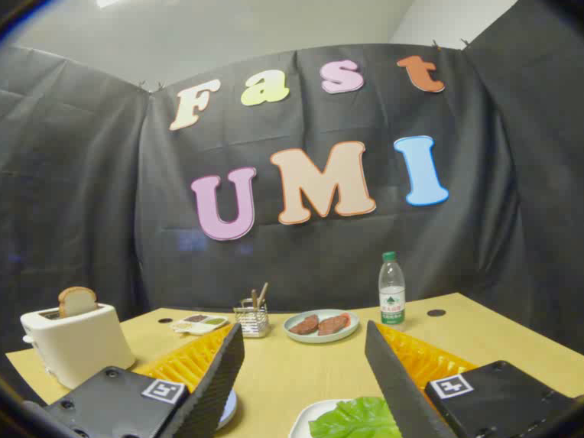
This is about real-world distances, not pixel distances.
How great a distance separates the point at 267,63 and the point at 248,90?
23.3 centimetres

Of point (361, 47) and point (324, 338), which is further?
point (361, 47)

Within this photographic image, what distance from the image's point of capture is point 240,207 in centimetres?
102.0

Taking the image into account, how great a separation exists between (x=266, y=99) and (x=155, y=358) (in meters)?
1.230

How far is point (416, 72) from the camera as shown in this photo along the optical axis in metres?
0.934

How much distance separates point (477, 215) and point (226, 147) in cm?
111.8

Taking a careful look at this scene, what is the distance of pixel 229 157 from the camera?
1067mm

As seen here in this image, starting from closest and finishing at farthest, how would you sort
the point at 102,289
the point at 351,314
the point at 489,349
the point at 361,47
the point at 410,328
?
the point at 489,349 < the point at 410,328 < the point at 351,314 < the point at 102,289 < the point at 361,47

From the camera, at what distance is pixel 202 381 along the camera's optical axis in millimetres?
77

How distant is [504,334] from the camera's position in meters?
0.325

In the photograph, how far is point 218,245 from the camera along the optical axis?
1018 mm

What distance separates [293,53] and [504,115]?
112.7 centimetres

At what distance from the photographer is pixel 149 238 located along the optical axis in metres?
1.077

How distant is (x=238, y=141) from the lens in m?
1.069

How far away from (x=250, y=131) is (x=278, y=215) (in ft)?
1.532

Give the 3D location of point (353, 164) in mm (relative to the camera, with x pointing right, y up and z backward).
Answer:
(239, 247, -945)

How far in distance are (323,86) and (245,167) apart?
0.573m

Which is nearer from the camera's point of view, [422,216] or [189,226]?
[422,216]

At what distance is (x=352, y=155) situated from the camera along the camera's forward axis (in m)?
0.951

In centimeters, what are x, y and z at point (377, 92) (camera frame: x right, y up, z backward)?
(38.0, 67.5, -96.5)

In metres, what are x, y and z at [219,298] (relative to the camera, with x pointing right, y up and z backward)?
(-0.316, -0.384, -0.990)

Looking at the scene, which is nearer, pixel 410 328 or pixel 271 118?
pixel 410 328

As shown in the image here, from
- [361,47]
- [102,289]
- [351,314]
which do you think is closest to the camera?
[351,314]
